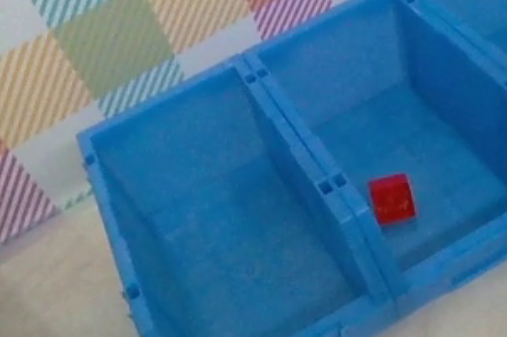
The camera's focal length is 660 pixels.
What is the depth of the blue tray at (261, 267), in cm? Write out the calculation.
Real span ~ 24.6 cm
Edge pixels: (321, 18), (455, 286)
Span in the image = sqrt((455 - 321)**2 + (286 - 18)**2) = 300 px
Distance = focal length * real span / span in the image = 660 * 24.6 / 300 = 54.1 cm
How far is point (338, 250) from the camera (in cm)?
48.6
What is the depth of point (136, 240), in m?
0.498
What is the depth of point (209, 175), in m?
0.593
